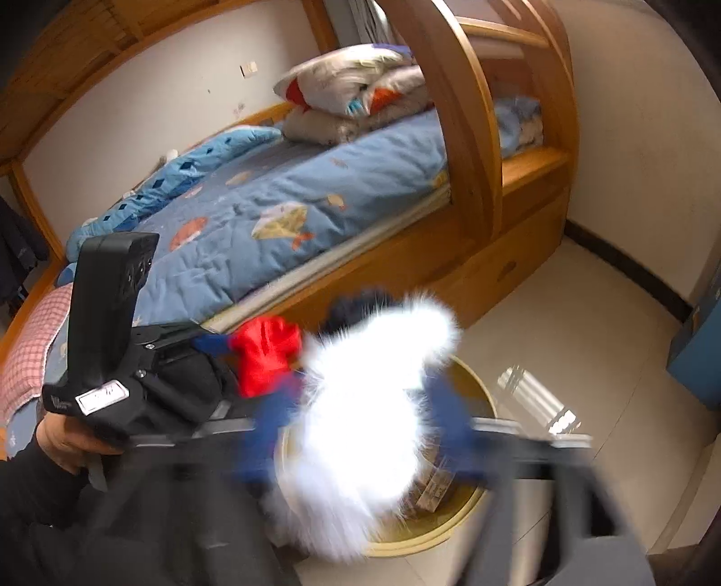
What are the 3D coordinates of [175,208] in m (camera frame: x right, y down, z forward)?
(-0.759, -0.387, 0.911)

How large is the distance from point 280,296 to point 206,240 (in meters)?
0.256

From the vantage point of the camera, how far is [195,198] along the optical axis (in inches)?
35.31

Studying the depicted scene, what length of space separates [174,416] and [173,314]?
0.332 metres

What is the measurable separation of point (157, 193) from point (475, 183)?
1420 mm

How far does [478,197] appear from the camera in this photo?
400mm

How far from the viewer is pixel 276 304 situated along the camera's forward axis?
0.398 m

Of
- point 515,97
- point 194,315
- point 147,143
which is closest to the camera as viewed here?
point 194,315

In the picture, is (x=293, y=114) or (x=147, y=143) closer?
(x=293, y=114)

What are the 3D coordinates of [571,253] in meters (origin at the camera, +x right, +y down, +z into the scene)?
(0.735, -0.171, 0.743)

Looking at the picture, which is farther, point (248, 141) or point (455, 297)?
point (248, 141)

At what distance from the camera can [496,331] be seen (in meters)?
0.657

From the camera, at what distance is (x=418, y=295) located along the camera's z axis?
49.9 centimetres

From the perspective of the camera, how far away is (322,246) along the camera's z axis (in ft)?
1.329

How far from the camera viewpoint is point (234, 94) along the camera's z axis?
43.88 inches

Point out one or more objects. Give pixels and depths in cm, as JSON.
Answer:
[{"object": "pale tiled floor", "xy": [563, 325], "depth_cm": 59.8}, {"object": "wooden bunk bed", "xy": [469, 149], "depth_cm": 35.1}]

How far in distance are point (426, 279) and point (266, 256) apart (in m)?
0.287

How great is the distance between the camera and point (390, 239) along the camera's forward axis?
0.436 metres
